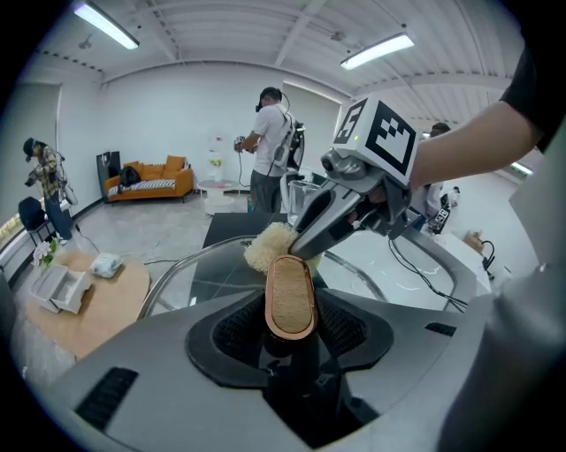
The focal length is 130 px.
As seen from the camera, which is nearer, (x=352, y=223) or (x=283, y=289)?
(x=283, y=289)

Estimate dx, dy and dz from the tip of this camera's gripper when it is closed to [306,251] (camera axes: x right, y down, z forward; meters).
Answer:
(0.014, -0.024, 0.039)

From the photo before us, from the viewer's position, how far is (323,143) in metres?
2.90

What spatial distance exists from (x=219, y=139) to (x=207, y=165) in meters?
0.60

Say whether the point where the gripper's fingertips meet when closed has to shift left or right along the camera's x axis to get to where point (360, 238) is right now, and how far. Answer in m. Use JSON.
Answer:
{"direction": "right", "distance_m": 0.195}

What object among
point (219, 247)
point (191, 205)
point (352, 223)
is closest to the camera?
point (352, 223)

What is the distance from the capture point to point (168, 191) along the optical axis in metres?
1.73

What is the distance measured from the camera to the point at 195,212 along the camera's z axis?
1.77 metres

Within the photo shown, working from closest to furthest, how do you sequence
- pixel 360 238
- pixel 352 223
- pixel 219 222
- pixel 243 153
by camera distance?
pixel 352 223, pixel 219 222, pixel 360 238, pixel 243 153

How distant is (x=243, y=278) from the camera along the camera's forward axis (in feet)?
0.56

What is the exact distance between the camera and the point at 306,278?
0.321ft

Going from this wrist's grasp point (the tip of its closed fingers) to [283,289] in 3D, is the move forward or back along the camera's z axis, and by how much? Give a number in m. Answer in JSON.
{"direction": "back", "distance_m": 0.021}

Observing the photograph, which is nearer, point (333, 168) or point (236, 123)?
point (333, 168)

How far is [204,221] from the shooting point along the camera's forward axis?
1.62 m

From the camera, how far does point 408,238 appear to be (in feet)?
1.34

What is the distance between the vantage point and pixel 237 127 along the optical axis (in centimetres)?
211.4

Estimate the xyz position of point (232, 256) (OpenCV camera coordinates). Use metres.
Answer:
(-0.086, 0.049, 0.198)

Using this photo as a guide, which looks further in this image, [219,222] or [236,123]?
[236,123]

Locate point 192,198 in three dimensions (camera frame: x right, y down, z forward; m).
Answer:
(-1.785, -0.512, 2.187)

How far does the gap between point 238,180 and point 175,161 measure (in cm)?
129.3

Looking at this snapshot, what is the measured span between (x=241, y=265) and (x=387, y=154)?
0.23 metres

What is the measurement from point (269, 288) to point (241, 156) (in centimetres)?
281.5

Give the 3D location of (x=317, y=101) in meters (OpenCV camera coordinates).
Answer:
(0.661, -2.761, 2.318)

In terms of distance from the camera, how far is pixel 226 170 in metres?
2.45

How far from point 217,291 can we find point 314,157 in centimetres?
343.2

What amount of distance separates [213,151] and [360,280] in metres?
2.71

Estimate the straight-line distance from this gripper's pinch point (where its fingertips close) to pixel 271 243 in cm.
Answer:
6.0
